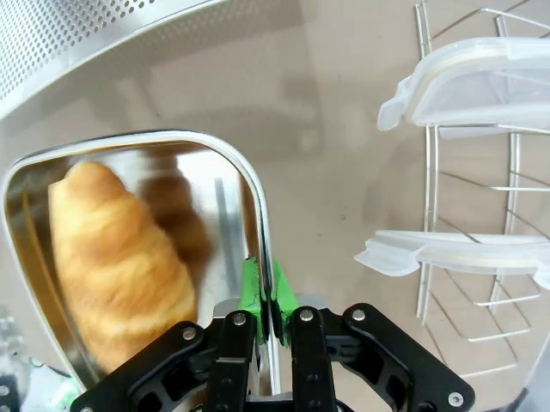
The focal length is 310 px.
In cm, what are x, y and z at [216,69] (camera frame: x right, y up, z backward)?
(-5.6, 12.8, -26.2)

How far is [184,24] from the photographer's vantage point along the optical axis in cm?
26.0

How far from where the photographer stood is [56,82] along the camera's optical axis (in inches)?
11.96

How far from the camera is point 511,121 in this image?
215mm

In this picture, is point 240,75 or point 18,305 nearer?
point 240,75

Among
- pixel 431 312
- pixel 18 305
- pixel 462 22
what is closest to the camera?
pixel 462 22

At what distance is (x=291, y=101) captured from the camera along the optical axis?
256 millimetres

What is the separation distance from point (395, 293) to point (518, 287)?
0.137 meters

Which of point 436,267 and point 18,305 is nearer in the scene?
point 436,267

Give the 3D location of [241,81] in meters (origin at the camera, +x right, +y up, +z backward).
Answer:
(-0.033, 0.115, -0.260)

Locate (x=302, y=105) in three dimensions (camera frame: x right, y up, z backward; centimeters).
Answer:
(2.1, 8.9, -25.5)

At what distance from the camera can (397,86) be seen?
0.771 ft

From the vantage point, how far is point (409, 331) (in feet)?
0.895

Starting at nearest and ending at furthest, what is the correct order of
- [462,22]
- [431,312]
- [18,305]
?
[462,22] < [431,312] < [18,305]

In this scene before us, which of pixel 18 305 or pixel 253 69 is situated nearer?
pixel 253 69

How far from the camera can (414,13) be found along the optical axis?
219 mm

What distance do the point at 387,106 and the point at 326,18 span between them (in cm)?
9.6

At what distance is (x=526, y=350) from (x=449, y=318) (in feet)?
0.430

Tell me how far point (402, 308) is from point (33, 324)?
0.559 metres

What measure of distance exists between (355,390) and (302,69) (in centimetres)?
32.9

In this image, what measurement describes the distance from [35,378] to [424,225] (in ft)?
2.361

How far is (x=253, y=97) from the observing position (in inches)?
10.28

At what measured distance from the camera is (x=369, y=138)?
0.249m
